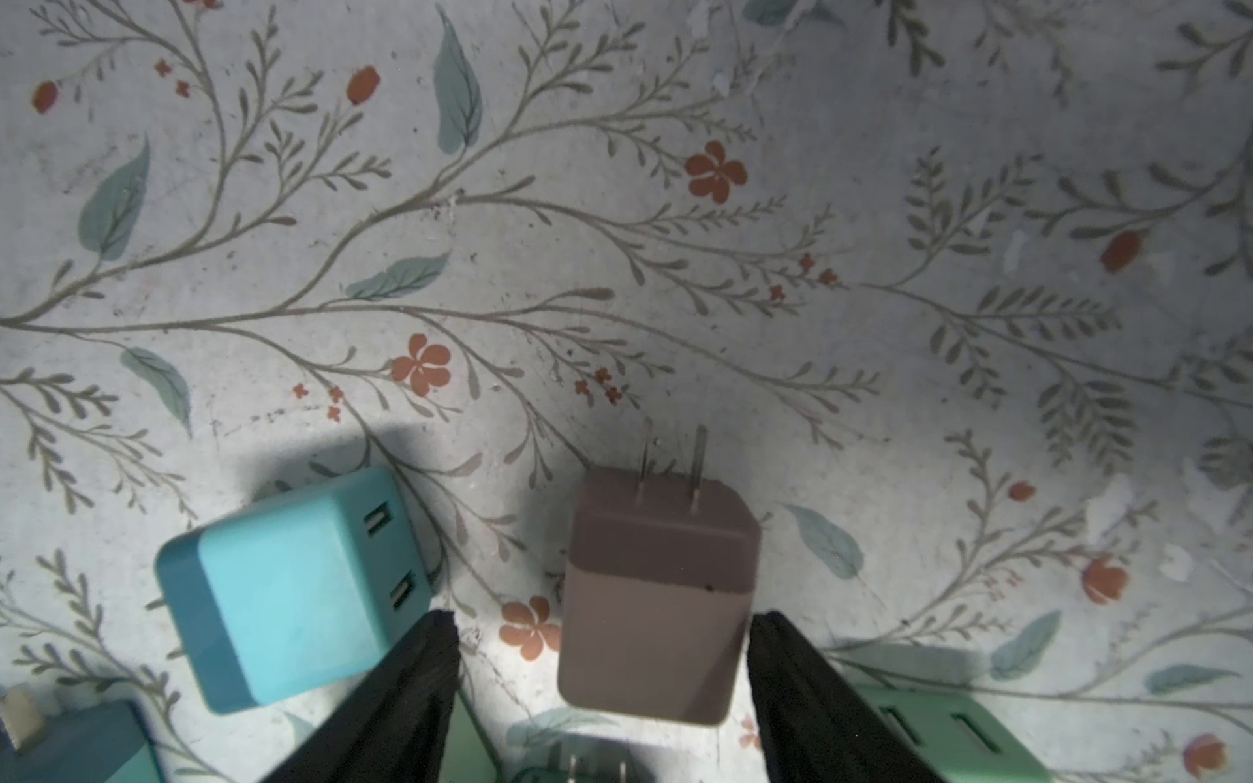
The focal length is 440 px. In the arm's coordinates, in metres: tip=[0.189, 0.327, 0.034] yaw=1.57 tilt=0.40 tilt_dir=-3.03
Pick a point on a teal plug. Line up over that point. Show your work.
Teal plug: pixel (293, 588)
Where the gripper would land: (615, 637)
Offset right in the image ~ -0.070 m
Offset up in the image ~ 0.010 m
Image right, in the arm's axes = (cos(yaw), sin(yaw)) = (cos(1.57), sin(1.57)) = (0.001, 1.000)
Image up, in the arm's axes = (-sin(yaw), cos(yaw)) = (-1.000, 0.001)
Move = offset right * image right + offset up * image up = -0.070 * (0.001, 1.000) + 0.010 * (-1.000, 0.001) = (-0.010, -0.070) m
New position = tip + move = (0.189, 0.327) + (-0.010, -0.070) = (0.179, 0.257) m
Length of the move = sqrt((-0.010)**2 + (-0.070)**2) = 0.071 m
Already lined up (within 0.02 m)? 0.071 >= 0.02, so no
